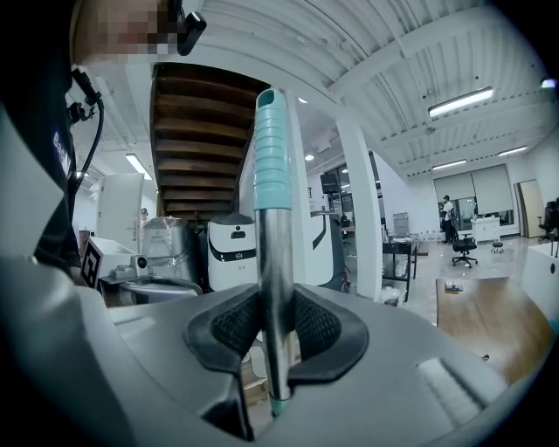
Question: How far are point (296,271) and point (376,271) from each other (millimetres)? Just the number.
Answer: 958

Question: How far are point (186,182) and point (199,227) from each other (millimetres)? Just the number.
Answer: 752

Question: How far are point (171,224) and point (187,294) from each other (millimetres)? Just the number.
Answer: 1453

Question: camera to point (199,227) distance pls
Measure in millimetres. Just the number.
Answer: 1968

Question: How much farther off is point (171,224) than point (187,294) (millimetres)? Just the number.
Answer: 1026

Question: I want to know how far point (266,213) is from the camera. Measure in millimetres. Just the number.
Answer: 78

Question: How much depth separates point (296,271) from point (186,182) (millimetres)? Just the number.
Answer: 630

